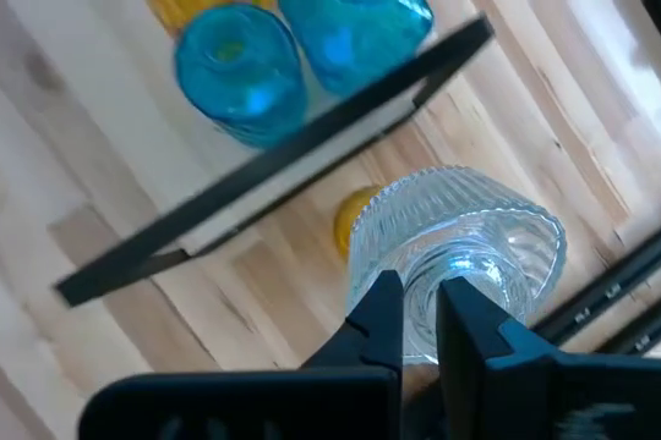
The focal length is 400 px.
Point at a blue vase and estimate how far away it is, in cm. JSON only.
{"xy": [238, 62], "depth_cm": 19.1}
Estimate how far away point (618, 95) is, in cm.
36.8
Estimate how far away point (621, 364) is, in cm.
3.6
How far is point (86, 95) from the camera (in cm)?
27.2
